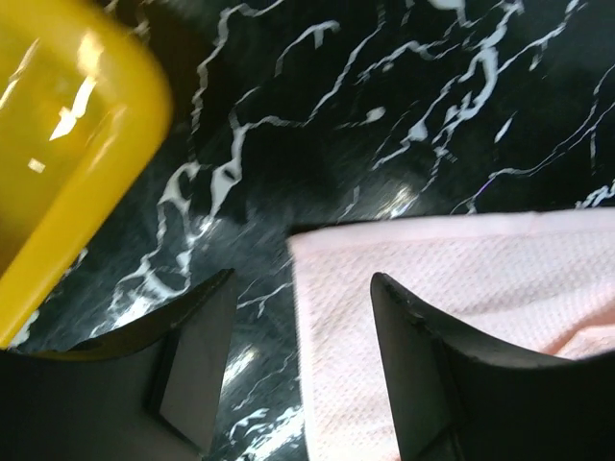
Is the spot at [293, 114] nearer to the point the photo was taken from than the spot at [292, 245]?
yes

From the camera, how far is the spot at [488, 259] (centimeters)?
19.6

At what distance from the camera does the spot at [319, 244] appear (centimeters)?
18.1

